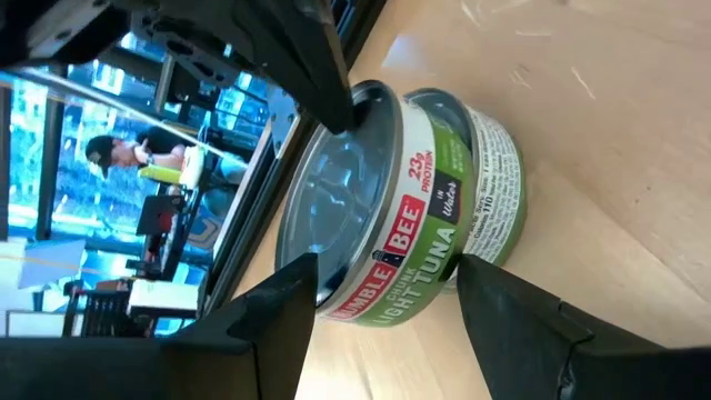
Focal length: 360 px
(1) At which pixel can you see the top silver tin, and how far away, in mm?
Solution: (388, 200), 100 millimetres
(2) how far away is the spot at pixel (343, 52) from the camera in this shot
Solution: Around 288 millimetres
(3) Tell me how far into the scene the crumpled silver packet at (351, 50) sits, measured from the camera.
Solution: Crumpled silver packet not found
